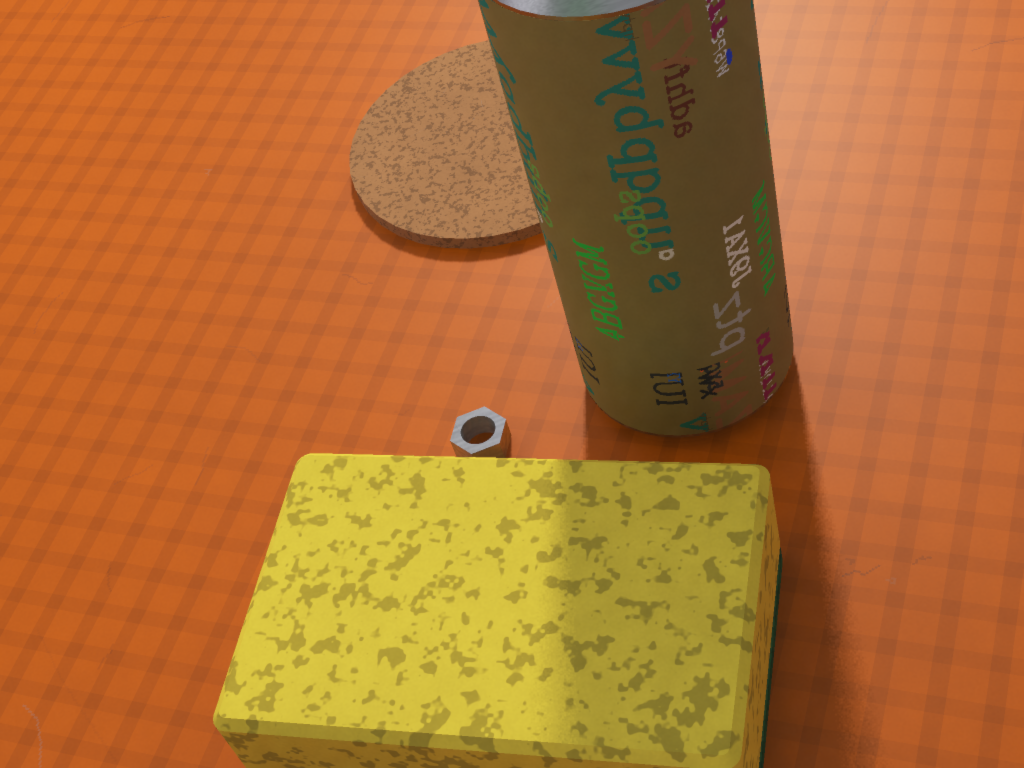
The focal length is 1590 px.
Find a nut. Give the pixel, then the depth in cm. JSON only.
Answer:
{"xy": [479, 426], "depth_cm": 39.8}

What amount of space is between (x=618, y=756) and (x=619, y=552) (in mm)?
45

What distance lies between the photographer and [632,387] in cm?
37.0

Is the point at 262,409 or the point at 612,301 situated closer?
the point at 612,301

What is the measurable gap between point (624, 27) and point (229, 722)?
0.516 ft

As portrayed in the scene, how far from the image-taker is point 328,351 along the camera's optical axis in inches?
16.90

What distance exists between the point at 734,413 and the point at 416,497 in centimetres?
8.2

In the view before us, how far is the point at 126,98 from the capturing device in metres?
0.52

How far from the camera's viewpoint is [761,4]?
484mm

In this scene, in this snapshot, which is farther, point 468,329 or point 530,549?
point 468,329

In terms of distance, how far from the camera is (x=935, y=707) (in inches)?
12.89

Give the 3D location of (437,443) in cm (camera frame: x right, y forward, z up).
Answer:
(-1.9, 40.1, -1.5)

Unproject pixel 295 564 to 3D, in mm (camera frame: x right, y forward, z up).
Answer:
(-47, 341, -39)

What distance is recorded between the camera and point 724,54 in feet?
0.99

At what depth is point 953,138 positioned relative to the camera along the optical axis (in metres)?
0.43

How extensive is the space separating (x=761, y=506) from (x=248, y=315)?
178 mm

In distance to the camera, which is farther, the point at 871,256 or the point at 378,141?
the point at 378,141

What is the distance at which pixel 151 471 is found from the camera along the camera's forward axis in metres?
0.41
